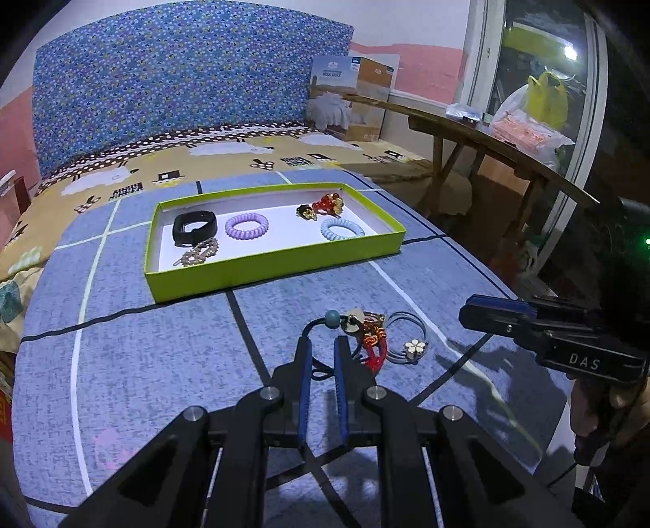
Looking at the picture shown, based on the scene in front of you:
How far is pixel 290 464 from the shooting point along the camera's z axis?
11.4 centimetres

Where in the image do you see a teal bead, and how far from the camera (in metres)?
[332,316], 0.199 metres

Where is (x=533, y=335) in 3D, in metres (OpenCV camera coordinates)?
(0.123, 0.032, 0.103)

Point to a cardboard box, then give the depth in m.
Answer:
[372,79], 1.014 m

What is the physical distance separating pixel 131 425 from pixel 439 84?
165.8cm

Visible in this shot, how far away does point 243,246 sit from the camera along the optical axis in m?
0.263

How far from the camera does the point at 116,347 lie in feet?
0.475

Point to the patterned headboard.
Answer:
(183,81)

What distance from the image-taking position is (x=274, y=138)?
3.549ft

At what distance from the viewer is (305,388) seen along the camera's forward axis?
8.7 centimetres

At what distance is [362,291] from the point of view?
23.9 cm

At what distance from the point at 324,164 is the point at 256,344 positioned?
2.465 feet

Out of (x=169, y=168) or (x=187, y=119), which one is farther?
(x=187, y=119)

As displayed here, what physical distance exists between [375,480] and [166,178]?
2.542 feet

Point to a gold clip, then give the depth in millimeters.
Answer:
(199, 252), 243 millimeters

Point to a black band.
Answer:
(193,228)

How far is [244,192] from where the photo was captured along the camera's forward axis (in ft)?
1.022

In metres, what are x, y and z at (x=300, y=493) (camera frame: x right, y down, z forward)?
(-0.012, 0.119, 0.101)

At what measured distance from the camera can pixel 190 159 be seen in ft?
2.376

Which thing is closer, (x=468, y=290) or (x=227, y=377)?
(x=227, y=377)

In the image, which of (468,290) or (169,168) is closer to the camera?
(468,290)

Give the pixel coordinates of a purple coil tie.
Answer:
(247, 228)

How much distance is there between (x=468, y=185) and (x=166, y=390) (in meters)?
1.323
